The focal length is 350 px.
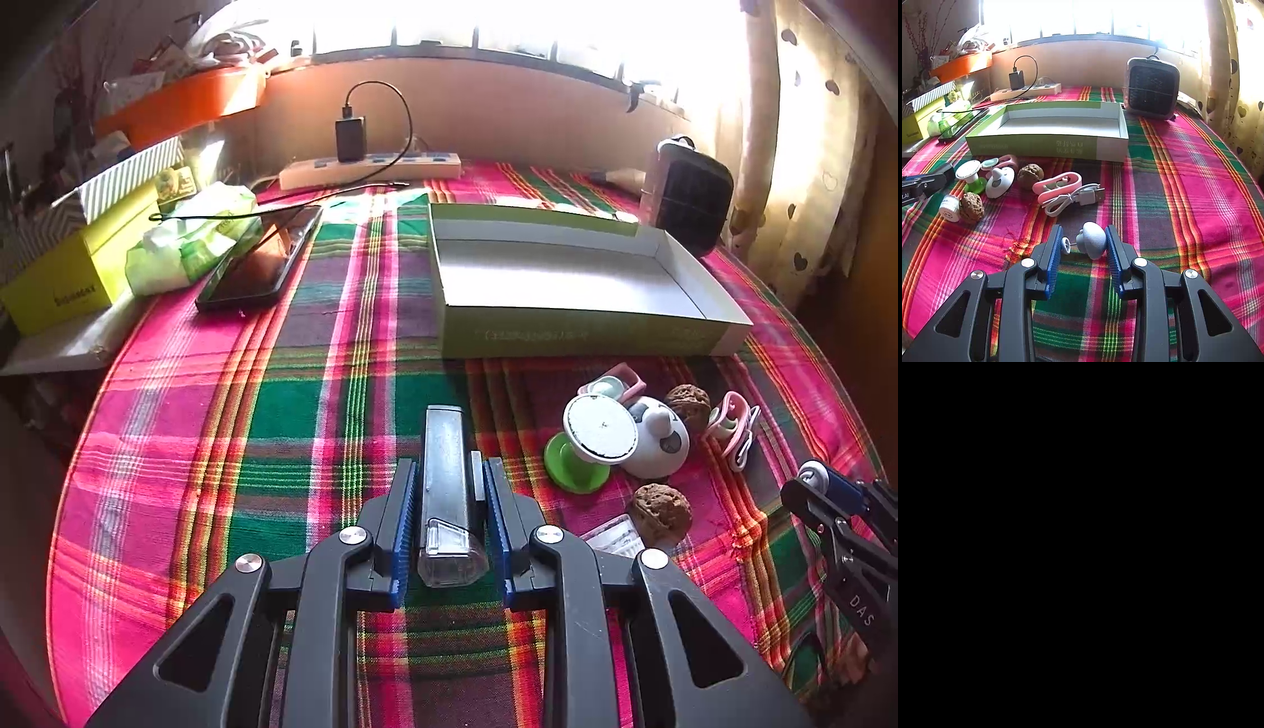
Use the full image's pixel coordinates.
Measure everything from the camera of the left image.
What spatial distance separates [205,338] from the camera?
19.2 cm

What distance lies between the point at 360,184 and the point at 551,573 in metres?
0.465

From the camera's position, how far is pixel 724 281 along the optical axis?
30.9cm

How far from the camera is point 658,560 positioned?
6.1 centimetres

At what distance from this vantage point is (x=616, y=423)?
0.128m

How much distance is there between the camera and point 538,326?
171mm

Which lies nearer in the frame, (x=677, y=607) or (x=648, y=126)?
(x=677, y=607)

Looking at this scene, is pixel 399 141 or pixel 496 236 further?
pixel 399 141

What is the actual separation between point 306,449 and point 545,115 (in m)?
0.642

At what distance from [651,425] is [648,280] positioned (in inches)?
7.55

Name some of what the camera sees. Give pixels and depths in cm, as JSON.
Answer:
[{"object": "table", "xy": [336, 334], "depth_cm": 19.8}]

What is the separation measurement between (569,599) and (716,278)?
0.422 meters

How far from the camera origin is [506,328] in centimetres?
17.0

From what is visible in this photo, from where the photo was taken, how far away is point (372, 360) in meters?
0.185

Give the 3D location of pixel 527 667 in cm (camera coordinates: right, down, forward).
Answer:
(2.9, 10.5, 9.2)

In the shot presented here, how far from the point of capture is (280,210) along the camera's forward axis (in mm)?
300

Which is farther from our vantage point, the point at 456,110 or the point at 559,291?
the point at 456,110

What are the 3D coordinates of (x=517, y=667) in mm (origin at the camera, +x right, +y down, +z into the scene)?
(25, 105, 92)
